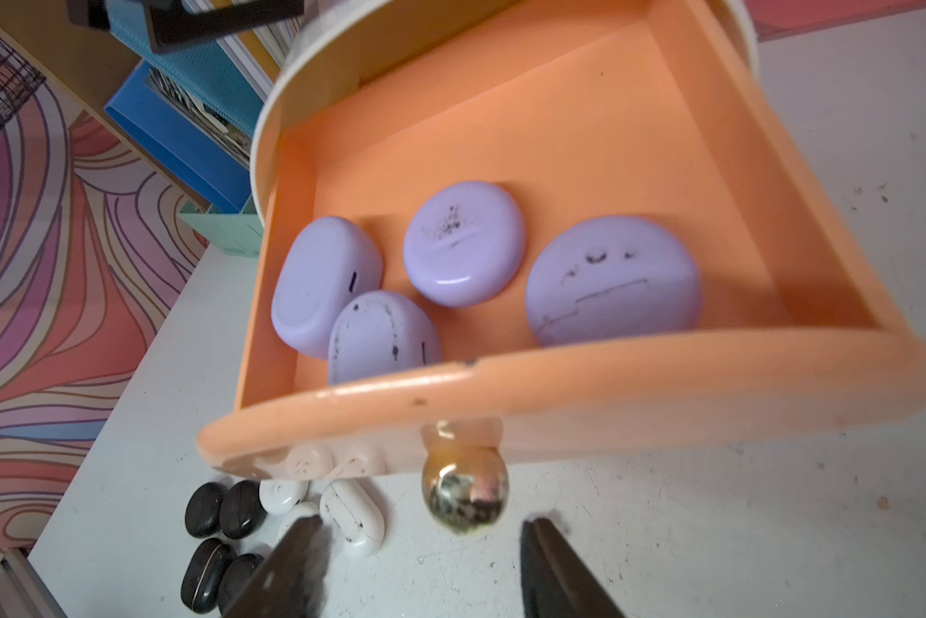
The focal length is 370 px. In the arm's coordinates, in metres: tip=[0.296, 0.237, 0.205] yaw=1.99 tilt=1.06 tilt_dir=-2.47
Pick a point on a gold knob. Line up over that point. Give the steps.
Gold knob: pixel (462, 496)
Going straight down, the gripper lands at: (546, 560)
Gap right in the image ~ 0.011 m (measured in the arm's xy plane; from this camera angle, the point appears left of the landing spot)
Gap up in the image ~ 0.008 m
Image right, in the arm's axes = (cos(yaw), sin(yaw)) = (cos(1.99), sin(1.99)) = (-0.407, 0.913)
Image up, in the arm's axes = (-sin(yaw), cos(yaw)) = (-0.913, -0.407)
Move = gap right * image right + gap up * image up = 0.011 * (-0.407, 0.913) + 0.008 * (-0.913, -0.407) = (-0.012, 0.007) m
New position = tip + move = (0.296, 0.237) + (-0.012, 0.007) = (0.284, 0.244) m
Length of the move = sqrt((-0.012)**2 + 0.007**2) = 0.014 m
Lined up before the move (within 0.02 m)? 0.014 < 0.02, so yes
